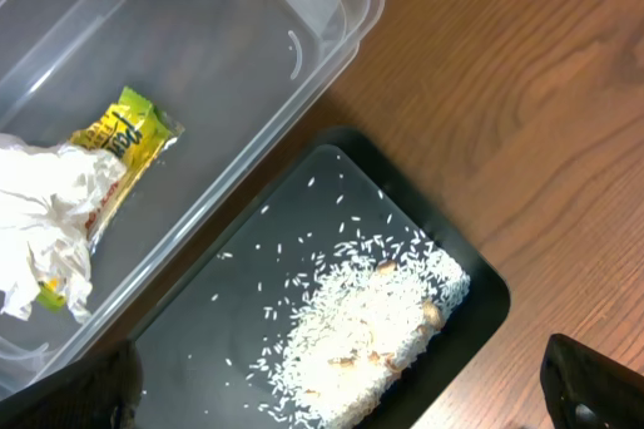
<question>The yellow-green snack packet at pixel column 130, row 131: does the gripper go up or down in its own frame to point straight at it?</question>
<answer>up</answer>
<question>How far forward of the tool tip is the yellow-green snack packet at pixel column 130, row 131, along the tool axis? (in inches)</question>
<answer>6.9 in</answer>
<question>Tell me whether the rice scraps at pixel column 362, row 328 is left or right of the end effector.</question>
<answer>right</answer>
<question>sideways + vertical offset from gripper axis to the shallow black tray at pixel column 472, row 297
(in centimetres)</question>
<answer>right 10.9 cm, down 11.5 cm</answer>
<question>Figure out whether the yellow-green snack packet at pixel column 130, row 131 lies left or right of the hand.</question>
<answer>left</answer>
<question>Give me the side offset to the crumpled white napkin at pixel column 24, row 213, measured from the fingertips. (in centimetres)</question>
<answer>left 16.9 cm</answer>
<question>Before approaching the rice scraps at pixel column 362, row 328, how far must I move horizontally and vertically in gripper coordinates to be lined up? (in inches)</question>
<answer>right 0.8 in, down 5.1 in</answer>
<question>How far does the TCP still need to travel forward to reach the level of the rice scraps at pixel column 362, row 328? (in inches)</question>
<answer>6.9 in</answer>
